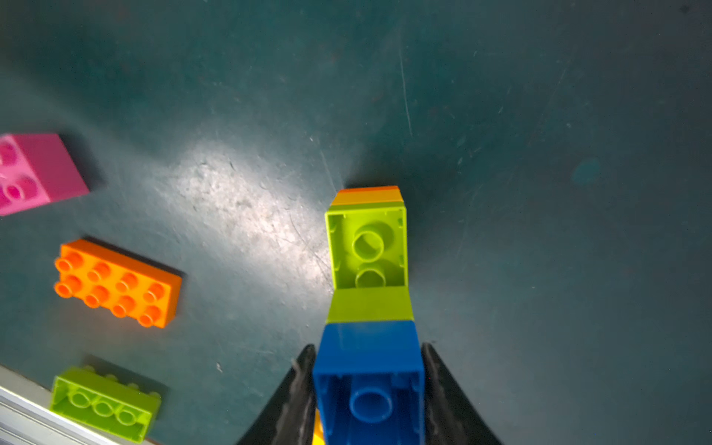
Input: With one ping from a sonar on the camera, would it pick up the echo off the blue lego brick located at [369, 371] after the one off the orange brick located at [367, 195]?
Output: no
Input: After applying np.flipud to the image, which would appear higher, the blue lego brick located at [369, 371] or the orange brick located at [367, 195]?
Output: the blue lego brick
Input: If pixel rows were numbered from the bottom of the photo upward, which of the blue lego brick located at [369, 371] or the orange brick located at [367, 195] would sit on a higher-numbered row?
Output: the orange brick
